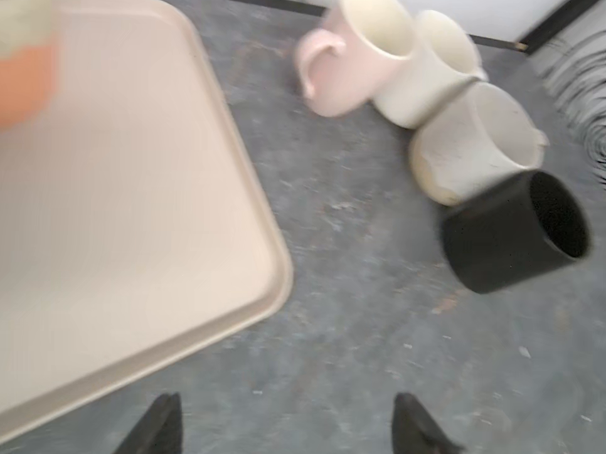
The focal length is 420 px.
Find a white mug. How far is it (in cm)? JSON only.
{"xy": [477, 143], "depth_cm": 36.8}
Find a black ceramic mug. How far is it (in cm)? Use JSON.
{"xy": [515, 232], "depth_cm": 35.0}
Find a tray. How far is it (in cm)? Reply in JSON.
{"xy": [9, 281], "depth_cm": 23.8}
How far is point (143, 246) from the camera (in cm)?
28.1
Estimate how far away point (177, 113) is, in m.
0.339
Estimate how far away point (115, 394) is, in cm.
24.0
